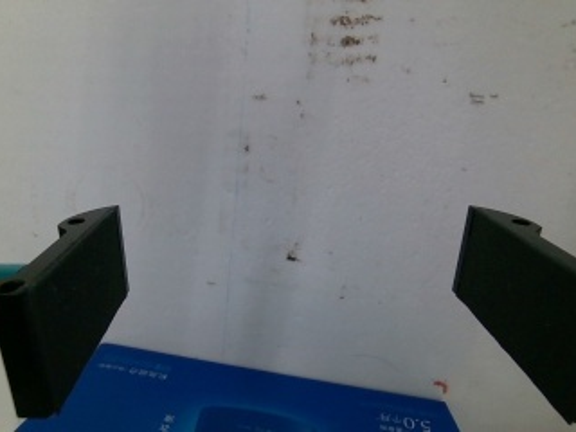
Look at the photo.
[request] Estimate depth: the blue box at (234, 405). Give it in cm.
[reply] Roughly 23.2 centimeters from the viewpoint.
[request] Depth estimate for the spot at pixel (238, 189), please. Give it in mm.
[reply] 246 millimeters from the camera.
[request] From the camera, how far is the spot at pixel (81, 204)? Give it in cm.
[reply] The spot at pixel (81, 204) sits about 25.0 centimeters away.
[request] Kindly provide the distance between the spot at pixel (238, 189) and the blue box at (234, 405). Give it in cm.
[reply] Around 13.1 centimeters.
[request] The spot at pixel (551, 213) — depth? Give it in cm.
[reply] Approximately 24.6 centimeters.
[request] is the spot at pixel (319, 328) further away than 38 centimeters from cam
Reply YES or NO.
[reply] NO
